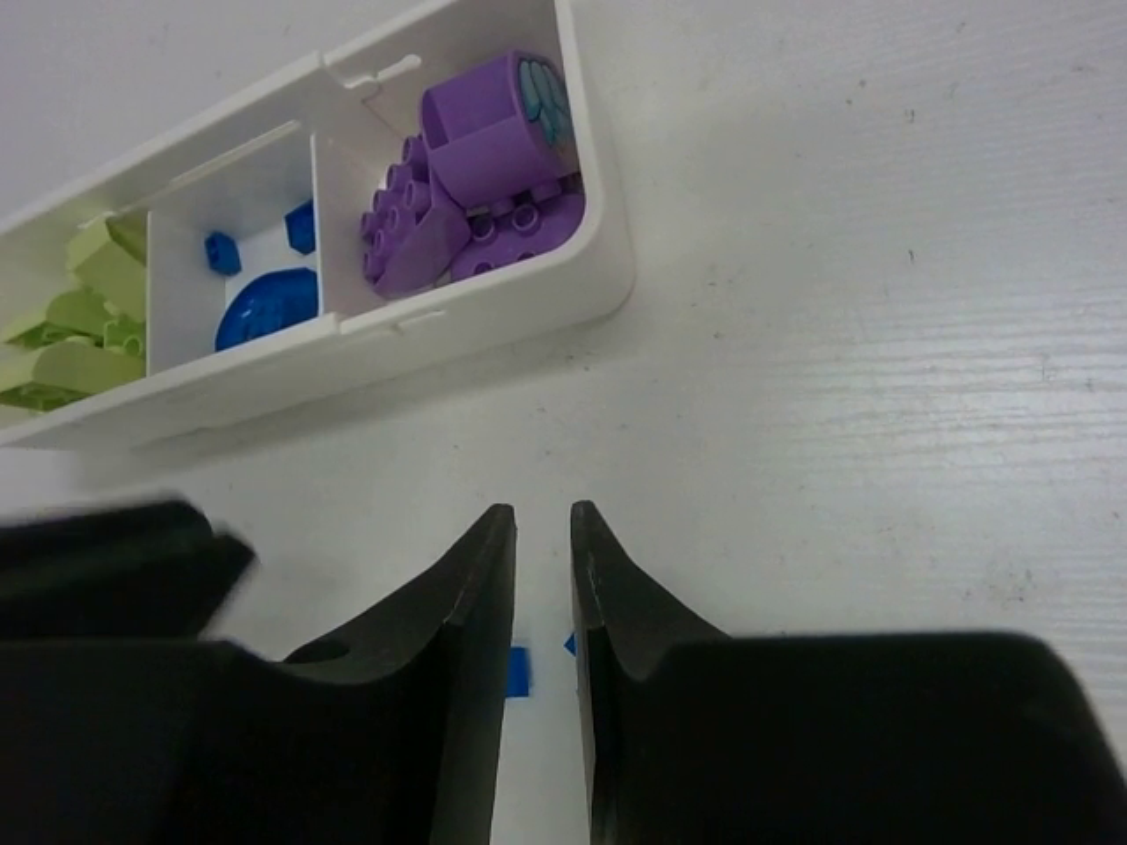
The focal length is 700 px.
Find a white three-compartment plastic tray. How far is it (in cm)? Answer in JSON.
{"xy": [319, 131], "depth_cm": 24.8}
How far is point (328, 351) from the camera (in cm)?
21.8
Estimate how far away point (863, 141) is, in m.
0.211
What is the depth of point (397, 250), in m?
0.239
